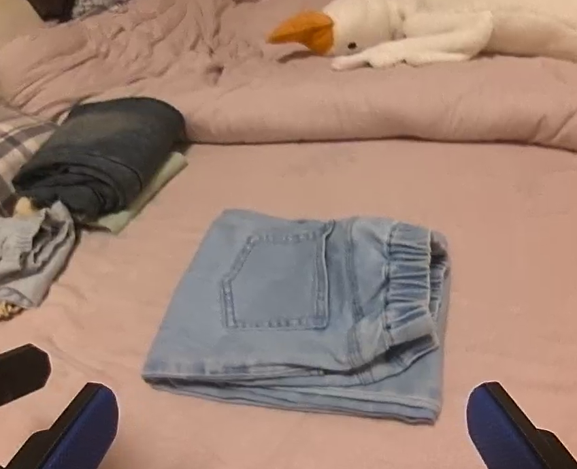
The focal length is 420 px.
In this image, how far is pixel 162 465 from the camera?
0.257 meters

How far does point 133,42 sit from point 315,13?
1.537ft

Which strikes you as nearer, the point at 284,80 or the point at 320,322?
the point at 320,322

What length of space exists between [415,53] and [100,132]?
476 millimetres

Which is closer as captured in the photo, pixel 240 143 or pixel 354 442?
pixel 354 442

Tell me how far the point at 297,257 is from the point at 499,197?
23.1cm

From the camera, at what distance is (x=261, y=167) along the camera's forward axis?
56.3 cm

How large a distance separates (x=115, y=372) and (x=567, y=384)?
14.20 inches

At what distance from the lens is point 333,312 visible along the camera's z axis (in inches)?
11.96

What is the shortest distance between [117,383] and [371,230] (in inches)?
9.61

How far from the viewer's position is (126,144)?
0.523m

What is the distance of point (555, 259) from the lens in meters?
0.327

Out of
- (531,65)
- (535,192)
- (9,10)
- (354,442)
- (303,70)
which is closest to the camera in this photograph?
(354,442)

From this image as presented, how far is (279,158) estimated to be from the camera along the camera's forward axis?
0.571 m

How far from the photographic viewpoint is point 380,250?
0.304m

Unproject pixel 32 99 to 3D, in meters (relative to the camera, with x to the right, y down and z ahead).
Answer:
(-0.529, -0.287, 0.733)

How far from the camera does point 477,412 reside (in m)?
0.099

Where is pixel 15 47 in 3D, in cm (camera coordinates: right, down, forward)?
(-58.2, -41.0, 70.9)

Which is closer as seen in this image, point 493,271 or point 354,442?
point 354,442

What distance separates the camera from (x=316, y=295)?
0.320 meters

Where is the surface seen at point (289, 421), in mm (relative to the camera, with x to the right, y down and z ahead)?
(0, 128, 271)

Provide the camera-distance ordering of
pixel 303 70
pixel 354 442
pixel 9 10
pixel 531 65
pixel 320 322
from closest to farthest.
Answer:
1. pixel 354 442
2. pixel 320 322
3. pixel 531 65
4. pixel 303 70
5. pixel 9 10

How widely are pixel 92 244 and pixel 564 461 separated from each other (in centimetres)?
54.5
